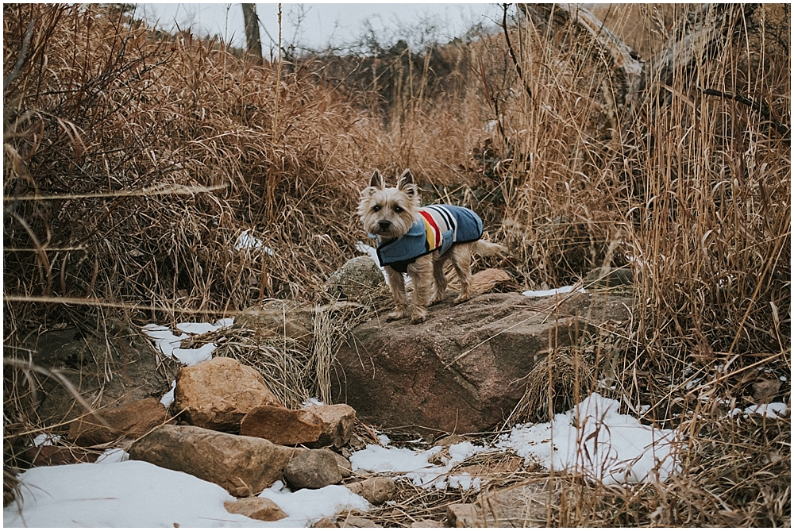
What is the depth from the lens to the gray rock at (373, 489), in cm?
248.2
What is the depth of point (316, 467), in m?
2.521
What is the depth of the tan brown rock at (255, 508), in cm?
216.6
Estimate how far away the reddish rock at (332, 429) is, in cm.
293.4
